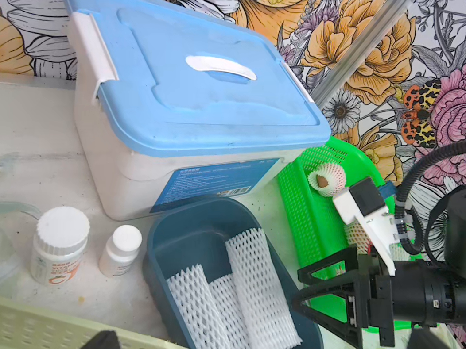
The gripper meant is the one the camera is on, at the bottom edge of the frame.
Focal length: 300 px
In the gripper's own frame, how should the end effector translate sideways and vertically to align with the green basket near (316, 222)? You'd move 7.7 cm to the right and 18.0 cm down.
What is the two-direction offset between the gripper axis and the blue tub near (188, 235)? In the tool frame, pointing the fingers straight at the blue tub near (188, 235) calls for a shift of 11.3 cm to the left and 17.5 cm down.
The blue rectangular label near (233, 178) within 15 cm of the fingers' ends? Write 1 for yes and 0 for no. 0
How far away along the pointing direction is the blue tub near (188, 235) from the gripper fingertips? Approx. 29.0 cm.
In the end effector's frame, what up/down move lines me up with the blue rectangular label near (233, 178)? Shift 10.8 cm down.
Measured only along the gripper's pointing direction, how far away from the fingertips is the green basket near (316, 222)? 32.9 cm forward.
